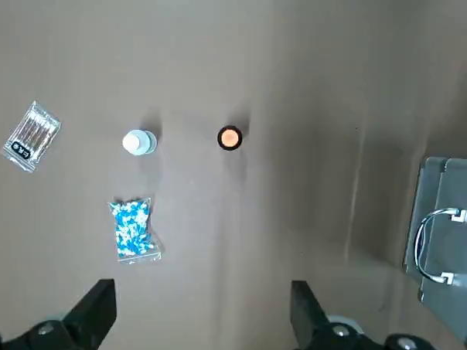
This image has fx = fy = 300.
To get the tool pointing straight at the orange cap at (229,138), which way do I go and by how much, in millimetres? Positive means right and up. -> [16, 89]
What forward distance along the approach axis separates the fingertips from the orange cap at (229,138), in millimetres? -> 365
